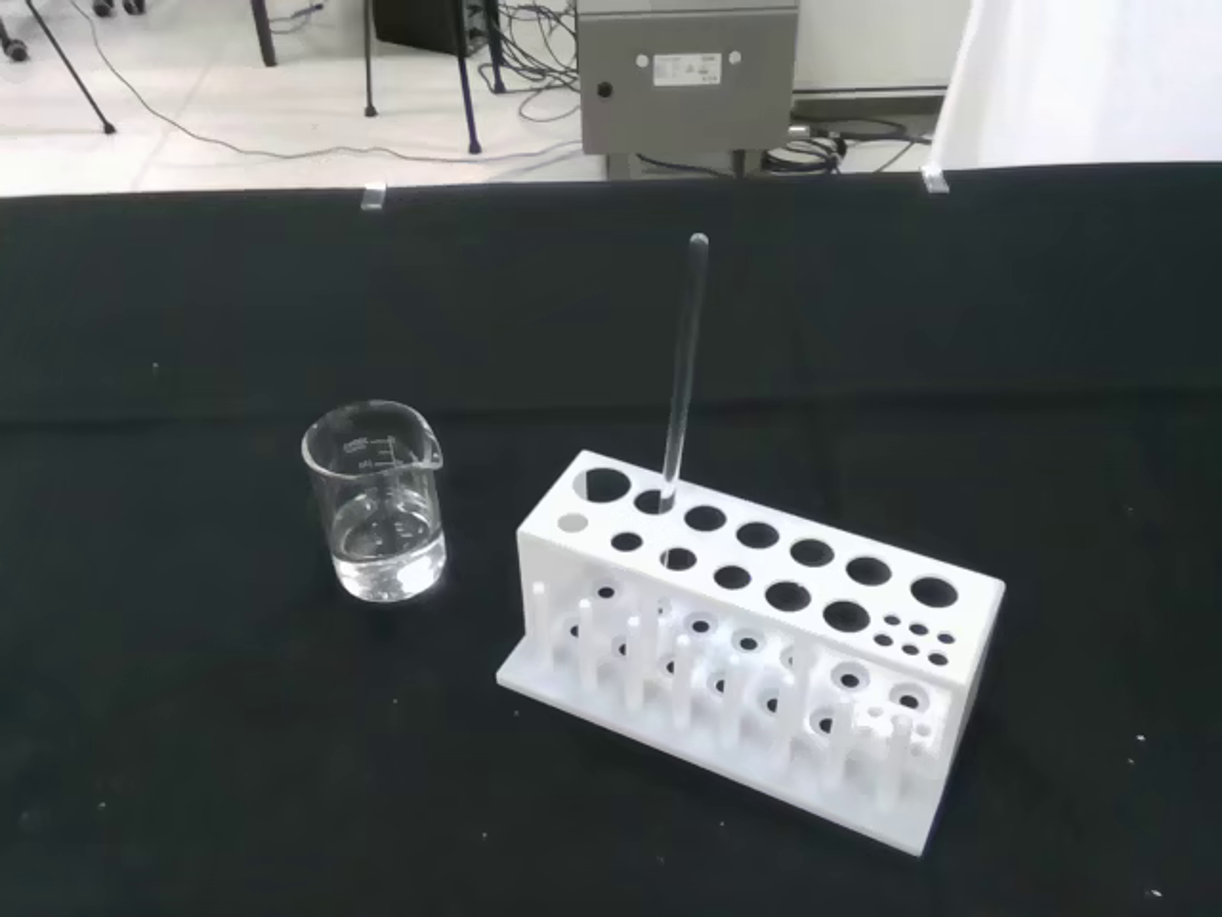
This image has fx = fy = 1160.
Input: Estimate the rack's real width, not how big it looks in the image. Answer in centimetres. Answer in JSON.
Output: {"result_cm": 13.3}
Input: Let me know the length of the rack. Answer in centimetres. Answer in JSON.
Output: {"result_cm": 23.0}
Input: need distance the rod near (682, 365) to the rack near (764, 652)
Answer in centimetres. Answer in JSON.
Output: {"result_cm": 14.1}
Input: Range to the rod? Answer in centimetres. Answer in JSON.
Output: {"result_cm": 53.5}
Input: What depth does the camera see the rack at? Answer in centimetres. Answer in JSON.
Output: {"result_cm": 55.2}
